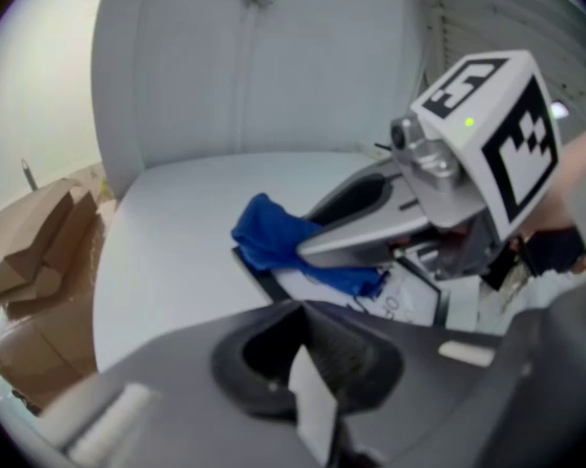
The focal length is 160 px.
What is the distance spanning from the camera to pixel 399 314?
0.12m

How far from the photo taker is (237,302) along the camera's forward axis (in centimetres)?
12.3

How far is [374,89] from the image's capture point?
62.2 centimetres

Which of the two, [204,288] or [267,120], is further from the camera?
[267,120]

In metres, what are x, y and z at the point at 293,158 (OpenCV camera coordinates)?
(0.000, -0.220, 0.433)

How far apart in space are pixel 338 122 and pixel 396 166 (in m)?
0.70

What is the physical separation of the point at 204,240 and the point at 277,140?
470mm

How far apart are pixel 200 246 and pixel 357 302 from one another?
0.17m

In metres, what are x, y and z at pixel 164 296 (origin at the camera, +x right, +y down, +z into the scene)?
(-0.111, 0.055, 0.113)

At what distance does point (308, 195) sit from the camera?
0.886 ft

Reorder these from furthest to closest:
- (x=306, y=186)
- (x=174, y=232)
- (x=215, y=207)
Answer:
1. (x=306, y=186)
2. (x=215, y=207)
3. (x=174, y=232)

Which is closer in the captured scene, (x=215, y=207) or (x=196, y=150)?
(x=215, y=207)

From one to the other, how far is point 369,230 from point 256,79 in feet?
1.69

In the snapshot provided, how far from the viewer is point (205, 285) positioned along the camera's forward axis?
128 mm

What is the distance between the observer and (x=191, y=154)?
35.5 centimetres

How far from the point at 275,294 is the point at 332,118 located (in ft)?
2.40

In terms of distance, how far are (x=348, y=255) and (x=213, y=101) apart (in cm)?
47.1

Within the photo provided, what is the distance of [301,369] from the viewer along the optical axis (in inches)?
4.51

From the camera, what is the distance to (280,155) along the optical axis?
0.45 m

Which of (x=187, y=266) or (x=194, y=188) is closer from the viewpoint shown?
(x=187, y=266)

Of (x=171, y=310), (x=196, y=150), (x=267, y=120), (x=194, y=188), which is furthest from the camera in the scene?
(x=267, y=120)

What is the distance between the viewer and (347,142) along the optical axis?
0.73m

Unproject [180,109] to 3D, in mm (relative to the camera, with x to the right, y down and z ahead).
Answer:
(-271, -287, 266)
